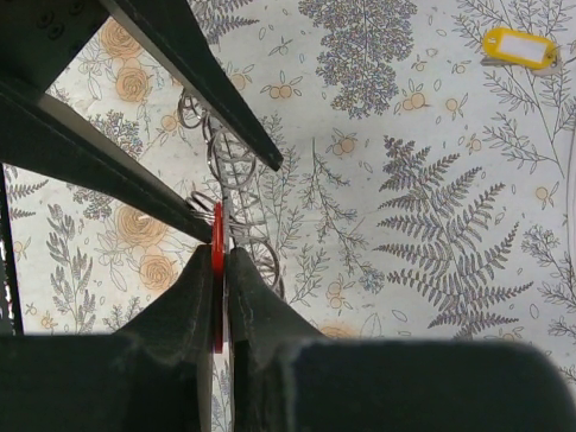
The span of the yellow tag near (523, 49) from edge to edge is 23 mm.
Along its longest axis, the yellow tag near (523, 49) measures 50 mm.
The distance from the camera to the yellow tag near (523, 49) is 326 mm.
